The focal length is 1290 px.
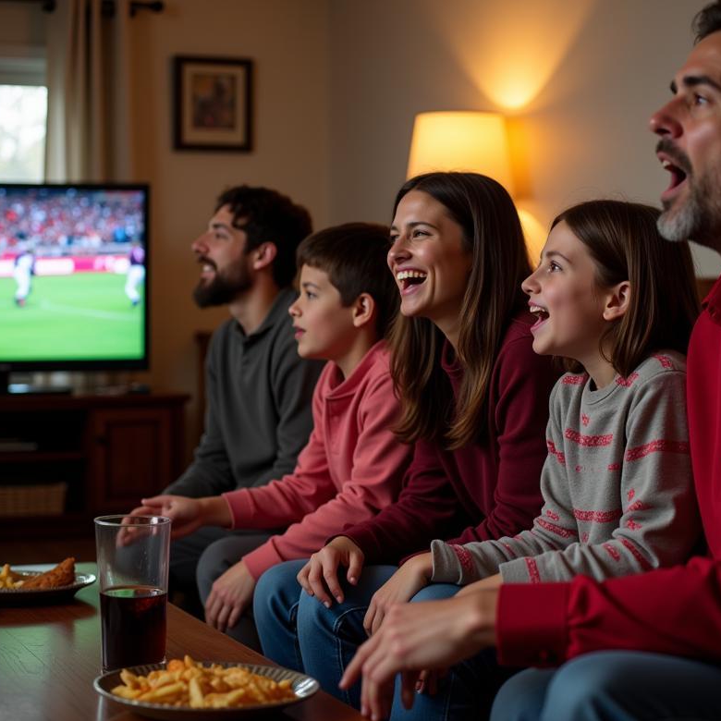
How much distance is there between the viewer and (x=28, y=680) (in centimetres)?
162

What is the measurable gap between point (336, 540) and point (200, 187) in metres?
4.24

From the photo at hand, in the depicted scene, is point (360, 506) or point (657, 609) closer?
point (657, 609)

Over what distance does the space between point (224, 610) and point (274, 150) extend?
4.10m

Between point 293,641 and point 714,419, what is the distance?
3.16ft

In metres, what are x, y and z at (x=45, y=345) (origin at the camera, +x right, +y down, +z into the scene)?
(-1.32, -0.06, 5.42)

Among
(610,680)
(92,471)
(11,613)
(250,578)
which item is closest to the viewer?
(610,680)

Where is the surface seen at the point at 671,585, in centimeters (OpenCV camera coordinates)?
(31, 23, 130)

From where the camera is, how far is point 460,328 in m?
2.19

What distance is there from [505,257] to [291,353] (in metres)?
1.04

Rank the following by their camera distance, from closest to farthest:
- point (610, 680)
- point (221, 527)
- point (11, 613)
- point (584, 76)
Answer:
point (610, 680), point (11, 613), point (221, 527), point (584, 76)

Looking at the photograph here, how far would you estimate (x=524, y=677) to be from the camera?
1507 mm

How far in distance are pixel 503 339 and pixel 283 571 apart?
0.57 metres

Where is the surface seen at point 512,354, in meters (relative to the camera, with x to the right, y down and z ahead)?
(0.25, -0.01, 2.10)

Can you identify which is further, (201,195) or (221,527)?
(201,195)

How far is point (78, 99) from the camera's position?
5.77 meters

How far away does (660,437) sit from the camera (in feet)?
5.50

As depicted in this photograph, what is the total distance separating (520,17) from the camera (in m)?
4.73

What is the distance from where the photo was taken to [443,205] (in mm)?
2271

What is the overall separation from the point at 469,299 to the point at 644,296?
0.44 metres

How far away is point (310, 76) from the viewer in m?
6.35

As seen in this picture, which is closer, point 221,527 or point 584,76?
point 221,527

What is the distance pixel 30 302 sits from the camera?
5.40 m
